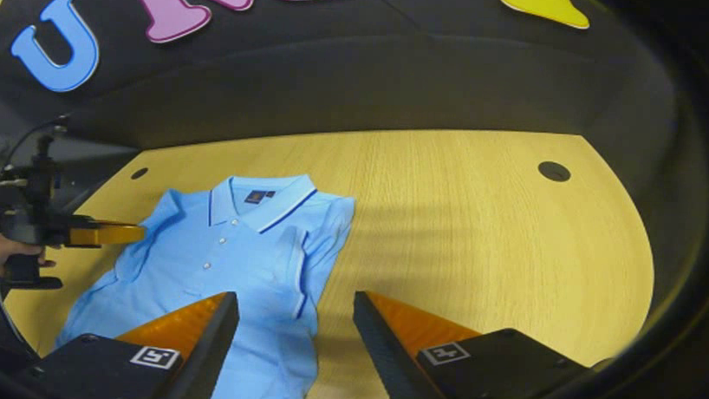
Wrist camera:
Figure out the depth difference between the surface at (197, 97) and the closer shirt seen at (221, 251)
In inches, please. Round it.
Around 4 inches deeper.
Figure out the depth difference between the surface at (410, 123) and the closer surface at (366, 275)
In inches, please. Round it.
Around 9 inches deeper.
Figure out the depth difference between the surface at (113, 184) and the closer surface at (312, 355)
In inches, please. Round it.
Around 11 inches deeper.
Give the depth of the surface at (367, 225) relative to the camera. In inches, please. Round it.
Roughly 13 inches from the viewpoint.
distance the surface at (367, 225) and the shirt seen at (221, 251)
In inches, please. Round it.
The distance is about 8 inches.
distance from camera to the surface at (356, 251), in inches? Round it.
Looks like 12 inches.
